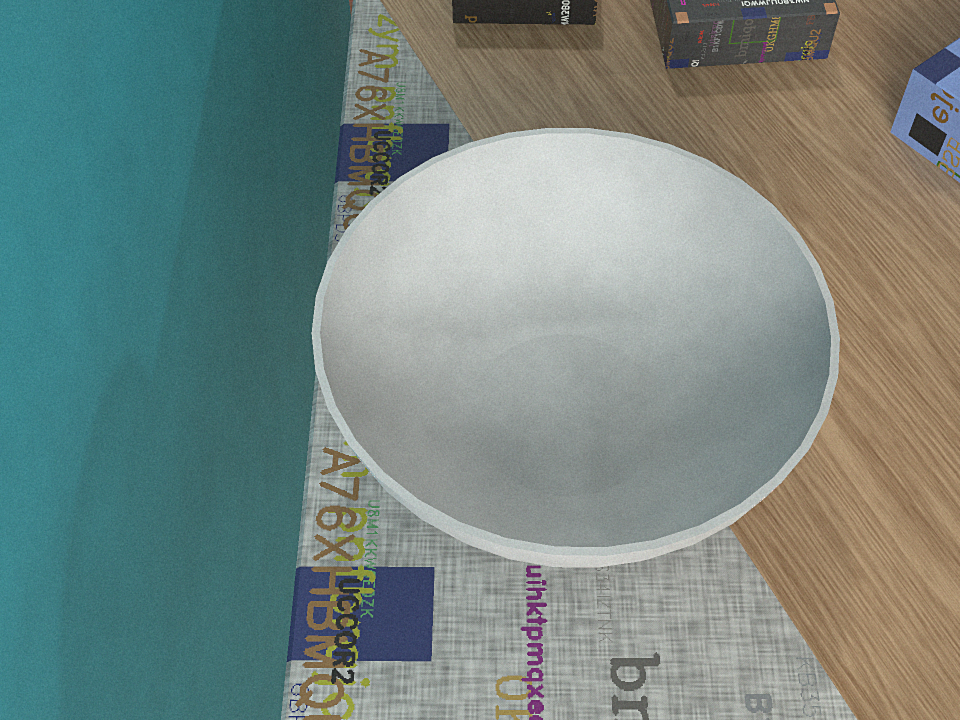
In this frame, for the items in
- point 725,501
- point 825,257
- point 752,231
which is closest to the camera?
point 725,501

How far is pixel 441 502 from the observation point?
0.461 m

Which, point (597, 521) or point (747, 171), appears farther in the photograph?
point (747, 171)

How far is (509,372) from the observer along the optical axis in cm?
51.6

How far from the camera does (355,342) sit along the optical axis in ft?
1.579

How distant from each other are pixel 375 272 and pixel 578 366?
0.092 metres

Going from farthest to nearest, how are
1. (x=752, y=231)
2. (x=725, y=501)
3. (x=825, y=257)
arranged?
(x=825, y=257)
(x=752, y=231)
(x=725, y=501)

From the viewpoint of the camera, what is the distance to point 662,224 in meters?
0.516

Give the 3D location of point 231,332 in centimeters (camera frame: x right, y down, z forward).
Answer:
(-15.3, -1.7, 78.0)

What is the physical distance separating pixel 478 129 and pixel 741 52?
0.134 meters

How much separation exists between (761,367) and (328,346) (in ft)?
0.542

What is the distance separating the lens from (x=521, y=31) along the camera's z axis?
63.7 centimetres

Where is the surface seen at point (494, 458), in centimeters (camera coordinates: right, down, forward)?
(0.6, 3.8, 49.4)

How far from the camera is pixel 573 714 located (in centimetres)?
44.1

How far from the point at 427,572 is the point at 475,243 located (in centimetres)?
13.7

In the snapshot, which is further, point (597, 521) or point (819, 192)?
point (819, 192)

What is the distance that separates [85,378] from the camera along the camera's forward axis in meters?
0.504

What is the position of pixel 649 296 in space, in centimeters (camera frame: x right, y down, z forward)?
(7.0, -2.6, 52.4)

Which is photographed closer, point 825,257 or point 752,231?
point 752,231

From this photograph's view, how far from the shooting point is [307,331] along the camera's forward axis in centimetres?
109.0

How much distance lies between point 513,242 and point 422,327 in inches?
2.11

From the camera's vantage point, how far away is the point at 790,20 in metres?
0.600

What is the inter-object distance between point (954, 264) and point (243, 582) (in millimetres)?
484
